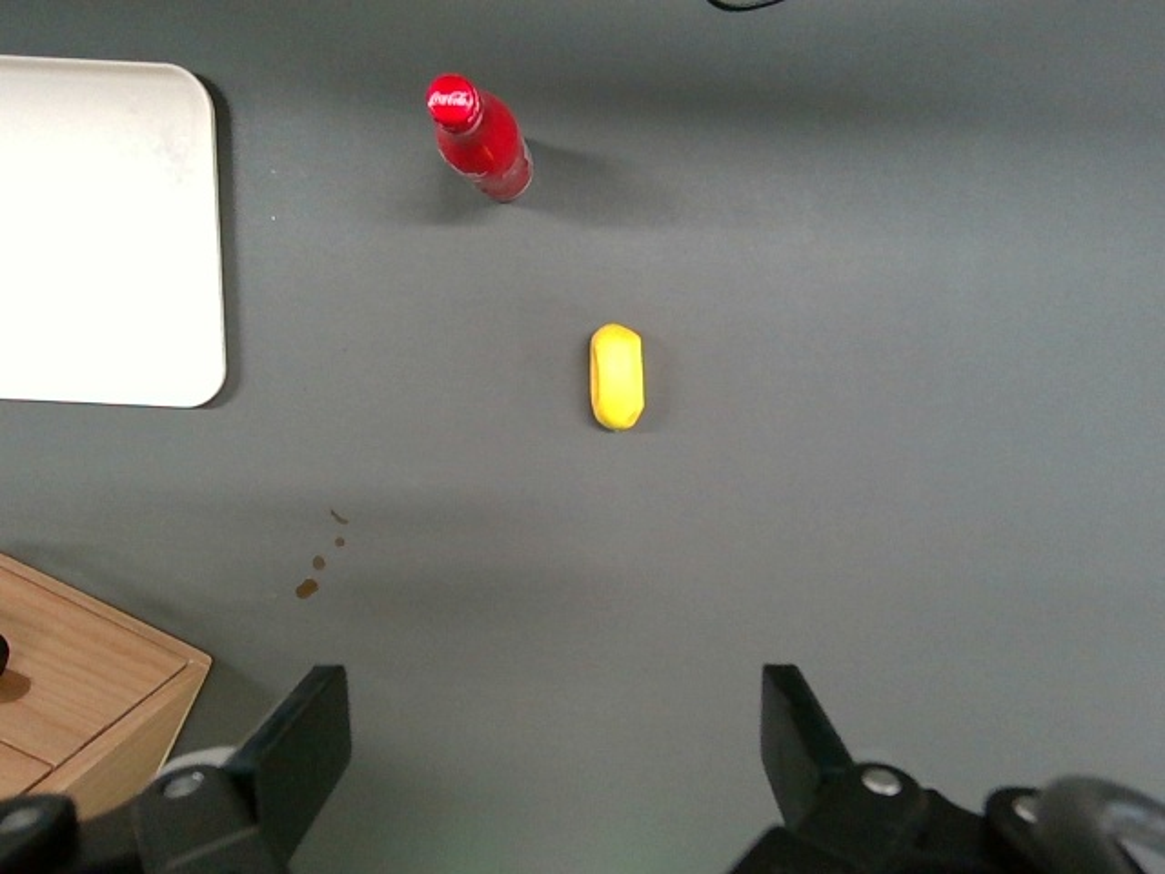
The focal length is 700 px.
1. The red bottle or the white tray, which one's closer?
red bottle
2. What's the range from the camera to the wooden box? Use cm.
53.9
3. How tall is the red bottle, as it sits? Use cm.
17.7
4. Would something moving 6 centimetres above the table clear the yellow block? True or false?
True
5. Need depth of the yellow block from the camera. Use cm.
53.8
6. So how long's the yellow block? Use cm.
8.3
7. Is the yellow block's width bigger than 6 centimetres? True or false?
False
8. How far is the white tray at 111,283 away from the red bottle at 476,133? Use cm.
36.4
